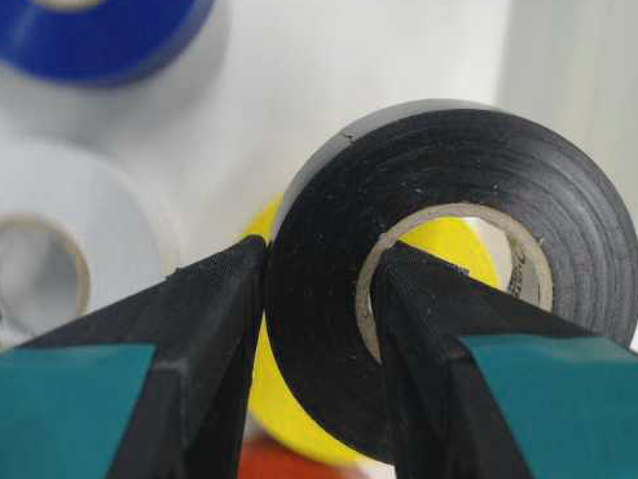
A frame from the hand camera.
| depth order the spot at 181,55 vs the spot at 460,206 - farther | The spot at 181,55 |
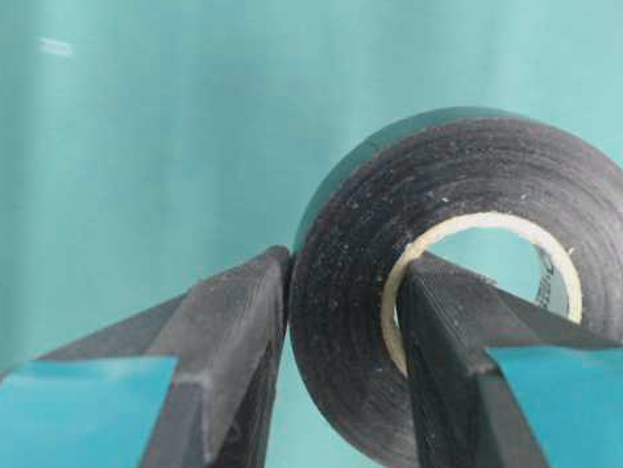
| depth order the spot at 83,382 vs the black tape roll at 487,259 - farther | The black tape roll at 487,259 |
